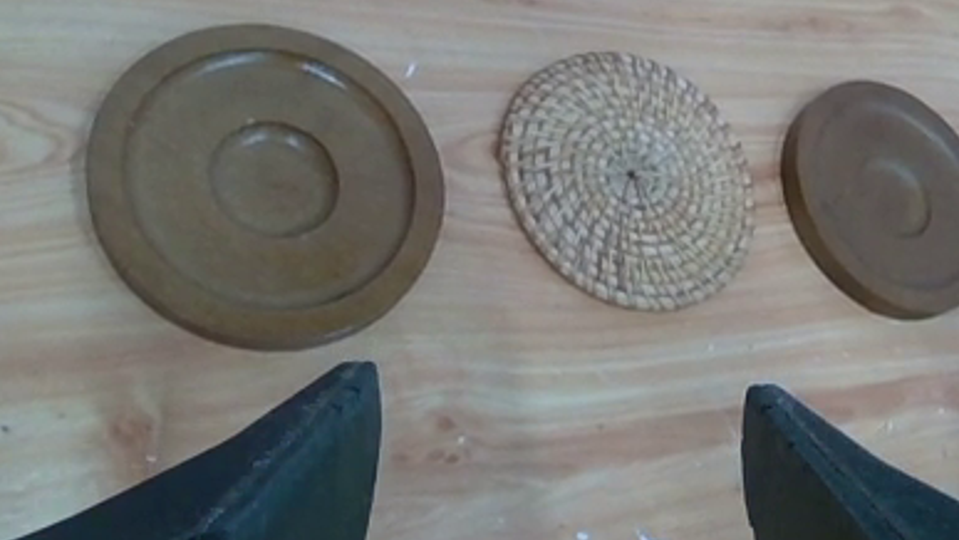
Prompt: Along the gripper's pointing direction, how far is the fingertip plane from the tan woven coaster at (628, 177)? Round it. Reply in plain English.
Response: 18 centimetres or so.

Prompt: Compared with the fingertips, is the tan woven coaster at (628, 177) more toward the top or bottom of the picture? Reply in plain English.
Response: The tan woven coaster at (628, 177) is nearer the top of the picture than the fingertips.

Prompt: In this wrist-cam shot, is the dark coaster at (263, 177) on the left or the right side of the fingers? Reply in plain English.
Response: left

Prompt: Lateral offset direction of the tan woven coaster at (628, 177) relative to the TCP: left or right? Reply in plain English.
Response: The tan woven coaster at (628, 177)? right.

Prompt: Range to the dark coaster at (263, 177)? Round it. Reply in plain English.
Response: The dark coaster at (263, 177) sits about 31 centimetres away.

